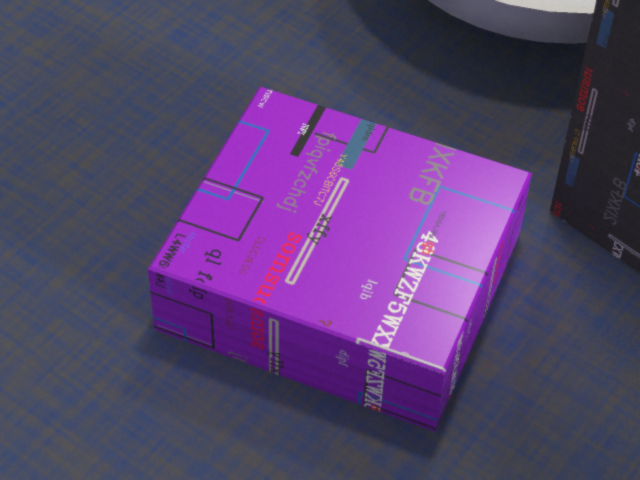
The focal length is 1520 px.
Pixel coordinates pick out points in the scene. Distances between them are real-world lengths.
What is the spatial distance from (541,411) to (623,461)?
2.6 cm

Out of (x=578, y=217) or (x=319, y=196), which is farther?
(x=578, y=217)

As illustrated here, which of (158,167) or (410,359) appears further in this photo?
(158,167)

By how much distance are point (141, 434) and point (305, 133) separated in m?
0.098

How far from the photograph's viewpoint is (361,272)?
0.409 metres

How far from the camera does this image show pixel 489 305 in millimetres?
440

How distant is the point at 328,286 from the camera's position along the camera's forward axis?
406 mm

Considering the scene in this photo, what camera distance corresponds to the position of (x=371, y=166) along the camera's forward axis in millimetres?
432

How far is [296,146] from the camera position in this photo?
1.431ft

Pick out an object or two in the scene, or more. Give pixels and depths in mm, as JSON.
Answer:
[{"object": "box", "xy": [340, 255], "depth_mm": 412}]

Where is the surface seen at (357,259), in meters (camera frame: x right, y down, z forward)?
(0.010, 0.005, 0.412)

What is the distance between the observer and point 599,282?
44.6 cm

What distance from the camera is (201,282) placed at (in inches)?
15.97

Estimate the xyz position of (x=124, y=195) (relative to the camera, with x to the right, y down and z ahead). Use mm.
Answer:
(-59, -14, 463)

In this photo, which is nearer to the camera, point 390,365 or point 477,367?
point 390,365

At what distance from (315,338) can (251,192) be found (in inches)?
1.94

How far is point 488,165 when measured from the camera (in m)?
0.433
